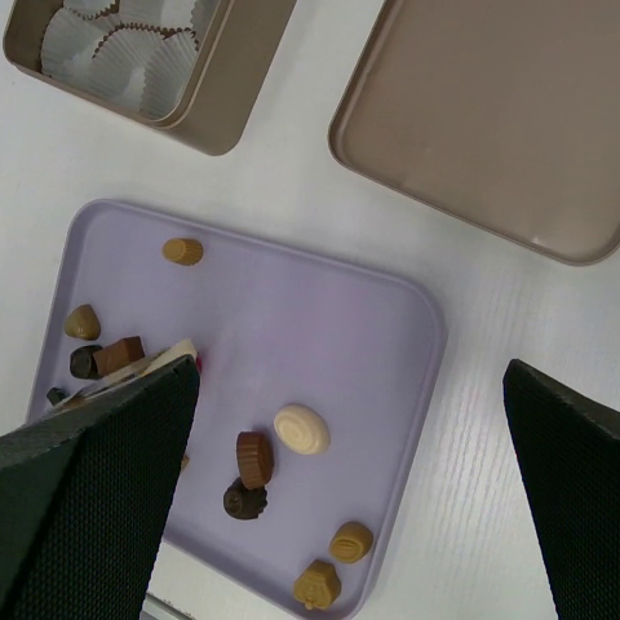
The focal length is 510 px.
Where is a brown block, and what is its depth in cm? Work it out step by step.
Location: (128, 349)
Endpoints: (97, 366), (141, 344)
Apparent size = √((141 − 97)² + (366 − 344)²) = 49 px
True size ≈ 3.6 cm
Depth = focal length × true size / apparent size = 510 × 3.6 / 49 = 37.5 cm
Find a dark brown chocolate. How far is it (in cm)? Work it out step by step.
Location: (246, 504)
Endpoints: (224, 493), (263, 508)
Apparent size = √((263 − 224)² + (508 − 493)²) = 42 px
True size ≈ 2.7 cm
Depth = focal length × true size / apparent size = 510 × 2.7 / 42 = 32.8 cm
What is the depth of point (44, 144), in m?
0.429
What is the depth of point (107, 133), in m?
0.403
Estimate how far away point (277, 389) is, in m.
0.335
